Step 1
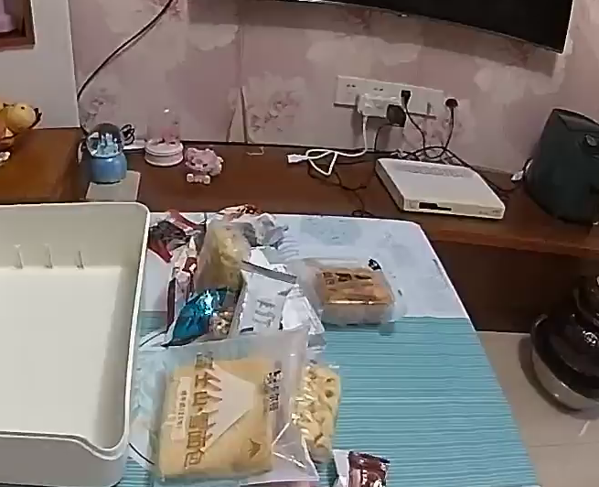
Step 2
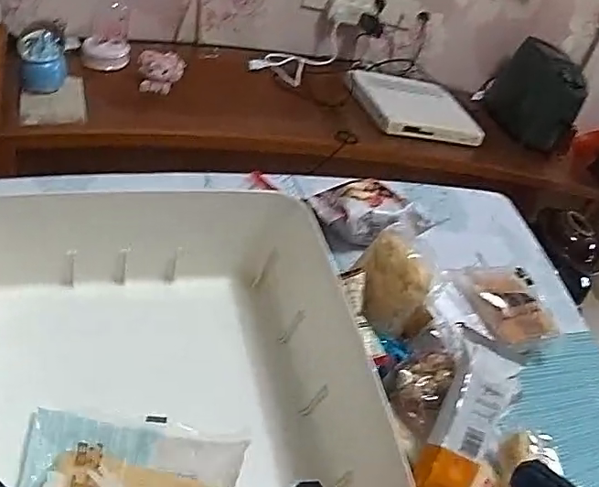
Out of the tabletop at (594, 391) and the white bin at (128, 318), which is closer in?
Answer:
white bin
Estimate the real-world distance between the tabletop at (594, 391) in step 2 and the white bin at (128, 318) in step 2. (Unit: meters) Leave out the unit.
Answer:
0.46
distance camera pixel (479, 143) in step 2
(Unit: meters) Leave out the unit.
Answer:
1.44
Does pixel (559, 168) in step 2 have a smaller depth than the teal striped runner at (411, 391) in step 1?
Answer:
No.
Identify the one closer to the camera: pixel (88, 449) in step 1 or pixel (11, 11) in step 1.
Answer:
pixel (88, 449) in step 1
